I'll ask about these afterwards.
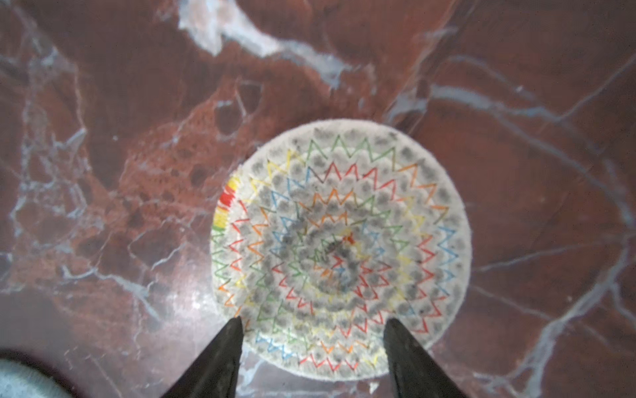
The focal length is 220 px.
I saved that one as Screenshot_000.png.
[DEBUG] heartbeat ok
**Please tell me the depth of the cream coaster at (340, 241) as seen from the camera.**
87 millimetres

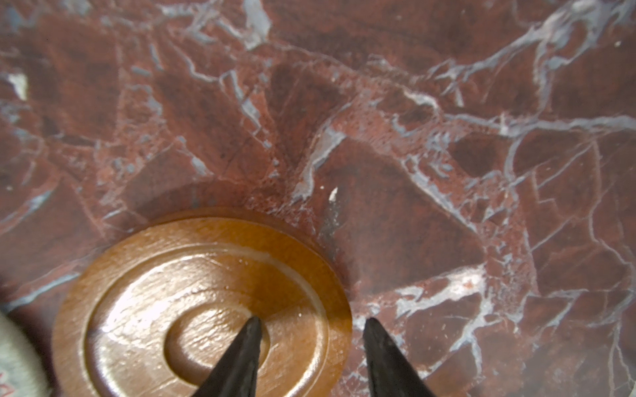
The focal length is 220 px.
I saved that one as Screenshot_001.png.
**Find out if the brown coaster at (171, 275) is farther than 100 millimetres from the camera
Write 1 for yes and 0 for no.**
0

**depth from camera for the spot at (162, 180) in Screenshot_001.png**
79 millimetres

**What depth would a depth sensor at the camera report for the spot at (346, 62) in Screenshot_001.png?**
78 millimetres

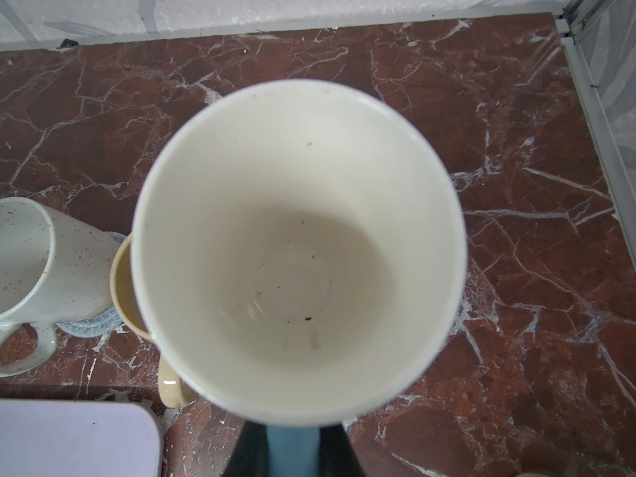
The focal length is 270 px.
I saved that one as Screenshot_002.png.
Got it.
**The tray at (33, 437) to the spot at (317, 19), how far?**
570 millimetres

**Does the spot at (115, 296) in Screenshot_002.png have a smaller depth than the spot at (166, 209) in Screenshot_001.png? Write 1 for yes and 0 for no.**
0

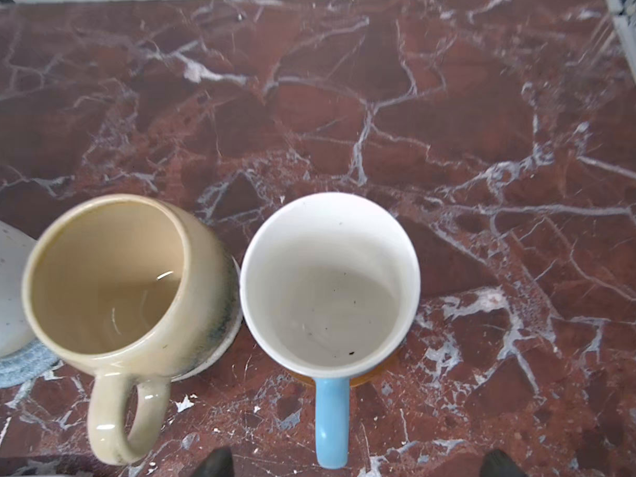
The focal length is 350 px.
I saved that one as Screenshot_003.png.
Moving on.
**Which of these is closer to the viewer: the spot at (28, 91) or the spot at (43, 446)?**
the spot at (43, 446)

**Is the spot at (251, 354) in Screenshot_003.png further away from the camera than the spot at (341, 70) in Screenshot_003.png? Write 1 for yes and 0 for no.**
0

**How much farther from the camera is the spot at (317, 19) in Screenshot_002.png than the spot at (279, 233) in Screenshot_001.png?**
312 millimetres

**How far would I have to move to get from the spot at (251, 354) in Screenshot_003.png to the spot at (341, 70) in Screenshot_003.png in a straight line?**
267 millimetres

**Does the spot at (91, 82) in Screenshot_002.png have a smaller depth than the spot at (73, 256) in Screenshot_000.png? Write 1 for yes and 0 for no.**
0

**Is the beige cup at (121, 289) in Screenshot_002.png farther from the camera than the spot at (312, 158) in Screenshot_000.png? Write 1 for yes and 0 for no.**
1

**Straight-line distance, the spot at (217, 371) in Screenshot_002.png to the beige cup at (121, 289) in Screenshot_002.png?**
165 millimetres

